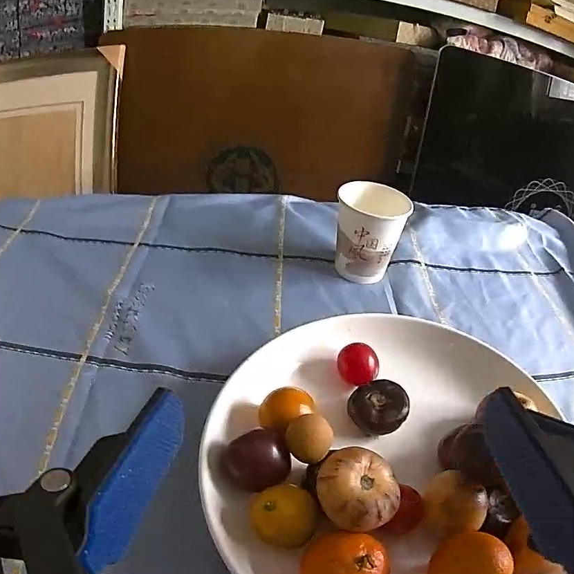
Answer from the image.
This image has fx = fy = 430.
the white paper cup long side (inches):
4.0
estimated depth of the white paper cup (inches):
15.2
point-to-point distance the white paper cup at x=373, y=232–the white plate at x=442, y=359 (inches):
5.1
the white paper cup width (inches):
2.4
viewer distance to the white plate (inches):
13.1
